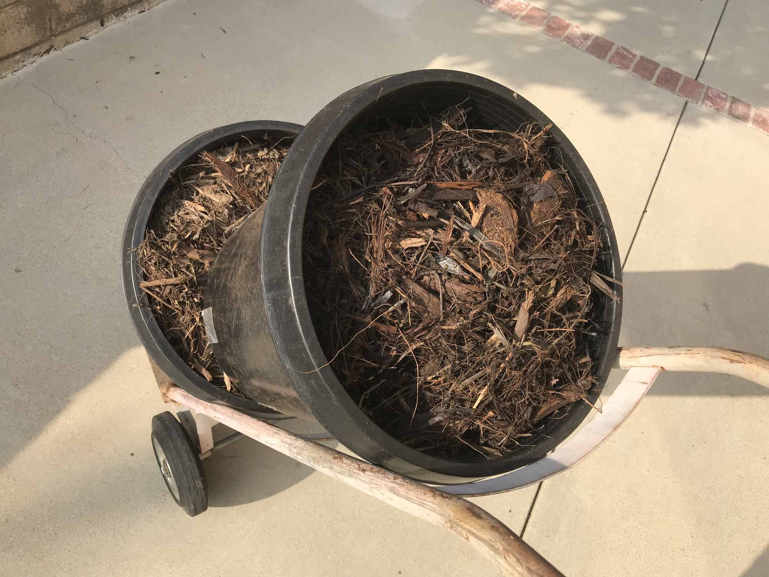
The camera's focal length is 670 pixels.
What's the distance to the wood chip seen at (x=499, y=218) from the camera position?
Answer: around 31 in
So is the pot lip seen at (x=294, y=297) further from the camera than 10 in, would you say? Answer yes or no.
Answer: yes
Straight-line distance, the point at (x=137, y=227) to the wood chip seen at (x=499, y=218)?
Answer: around 25 in
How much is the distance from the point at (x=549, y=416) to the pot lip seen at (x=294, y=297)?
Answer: around 14 in
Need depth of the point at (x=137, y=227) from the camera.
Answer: around 43 in
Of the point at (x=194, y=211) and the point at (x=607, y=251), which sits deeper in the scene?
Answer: the point at (x=194, y=211)
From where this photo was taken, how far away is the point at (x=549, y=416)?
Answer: around 32 in
